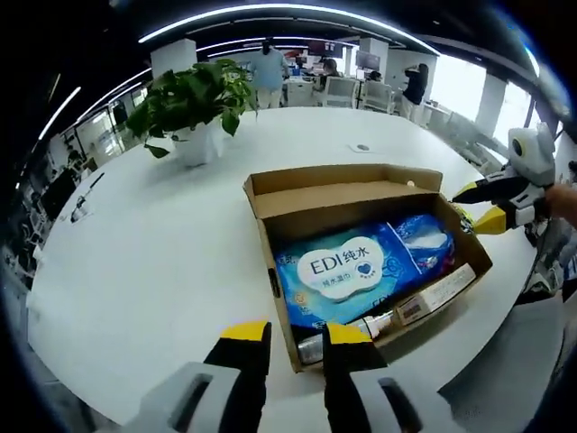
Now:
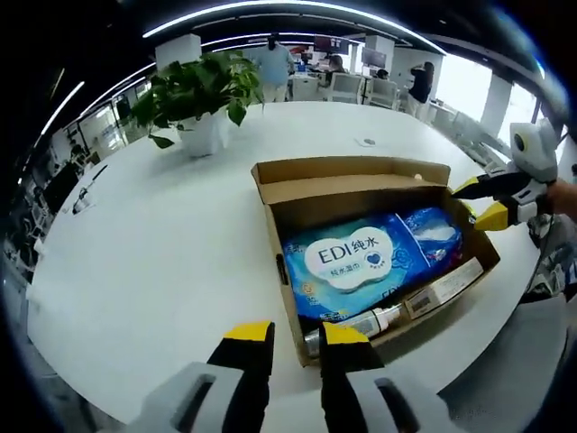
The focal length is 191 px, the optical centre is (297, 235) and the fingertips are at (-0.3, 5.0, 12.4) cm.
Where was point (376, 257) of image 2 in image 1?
[367, 267]
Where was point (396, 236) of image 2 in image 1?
[387, 245]
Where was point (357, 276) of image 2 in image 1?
[348, 286]
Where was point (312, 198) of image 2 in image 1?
[303, 211]
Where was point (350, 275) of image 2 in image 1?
[341, 285]
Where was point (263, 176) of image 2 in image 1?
[257, 187]
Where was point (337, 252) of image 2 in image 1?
[329, 262]
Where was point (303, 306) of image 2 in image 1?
[295, 315]
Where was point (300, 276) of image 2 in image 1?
[293, 286]
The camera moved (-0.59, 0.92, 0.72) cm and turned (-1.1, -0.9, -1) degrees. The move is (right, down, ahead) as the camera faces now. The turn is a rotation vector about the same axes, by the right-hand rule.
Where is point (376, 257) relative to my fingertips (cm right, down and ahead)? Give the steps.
Same point in image 1: (367, 267)
Lens distortion: small
With the camera's turn undone = (367, 267) rotated by (1.1, 0.9, 1) degrees = (370, 265)
Shift in y = 265 - 257 = 8 px, too small to triangulate
Depth by eye ≈ 20.4 cm
Right of the camera ≈ 9.1 cm
Down from the camera ≈ 2.6 cm
Offset = (right, down, depth) - fingertips = (9.1, 2.6, 20.4) - (-0.3, 5.0, 12.4) = (9.4, -2.4, 8.0) cm
Between the fingers? no
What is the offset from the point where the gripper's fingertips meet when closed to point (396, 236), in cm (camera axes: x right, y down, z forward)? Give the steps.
Same point in image 1: (387, 245)
Lens distortion: small
With the camera's turn undone = (387, 245) rotated by (1.1, 0.9, 1) degrees = (390, 243)
Shift in y = 243 - 236 = 7 px, too small to triangulate
Depth by eye ≈ 22.4 cm
Right of the camera ≈ 12.9 cm
Down from the camera ≈ 0.2 cm
Offset = (right, down, depth) - fingertips = (12.9, 0.2, 22.4) - (-0.3, 5.0, 12.4) = (13.2, -4.8, 10.0) cm
Between the fingers? no
